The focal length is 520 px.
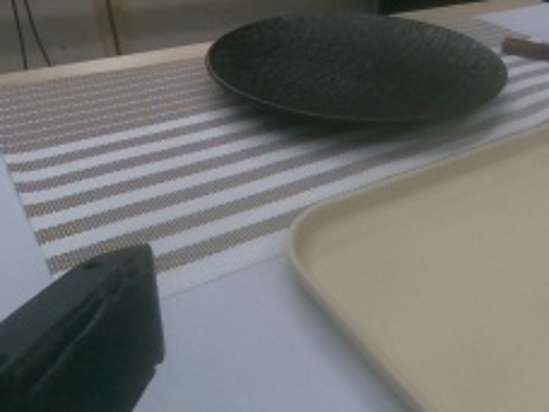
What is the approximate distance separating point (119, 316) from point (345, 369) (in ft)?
0.388

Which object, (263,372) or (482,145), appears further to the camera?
(482,145)

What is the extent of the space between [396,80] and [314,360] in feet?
0.824

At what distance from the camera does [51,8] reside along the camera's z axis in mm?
1380

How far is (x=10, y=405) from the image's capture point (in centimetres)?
6.0

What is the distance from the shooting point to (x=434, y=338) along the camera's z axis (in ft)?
0.610

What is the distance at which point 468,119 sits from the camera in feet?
1.109

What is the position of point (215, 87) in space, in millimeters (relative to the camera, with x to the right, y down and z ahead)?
(-40, -83, 385)

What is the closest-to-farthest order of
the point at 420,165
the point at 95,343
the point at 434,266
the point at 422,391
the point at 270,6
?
the point at 95,343 → the point at 422,391 → the point at 434,266 → the point at 420,165 → the point at 270,6

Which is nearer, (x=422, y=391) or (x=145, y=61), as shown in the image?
(x=422, y=391)

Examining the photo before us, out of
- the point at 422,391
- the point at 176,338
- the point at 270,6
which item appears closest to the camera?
the point at 422,391

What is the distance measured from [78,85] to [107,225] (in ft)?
0.571

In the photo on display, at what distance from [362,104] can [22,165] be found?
0.654 feet

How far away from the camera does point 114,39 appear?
1.489 metres

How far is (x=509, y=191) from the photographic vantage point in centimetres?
26.2

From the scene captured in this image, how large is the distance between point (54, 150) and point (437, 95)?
239mm

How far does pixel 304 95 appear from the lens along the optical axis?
13.74 inches

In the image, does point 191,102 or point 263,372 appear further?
point 191,102

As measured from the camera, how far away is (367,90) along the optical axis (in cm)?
36.2

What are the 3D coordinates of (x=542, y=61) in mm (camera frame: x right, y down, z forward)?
(231, -126, 428)

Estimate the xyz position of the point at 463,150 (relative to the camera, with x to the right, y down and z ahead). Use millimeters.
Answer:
(114, -34, 305)

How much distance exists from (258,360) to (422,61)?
29.5 cm

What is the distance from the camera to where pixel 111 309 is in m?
0.079
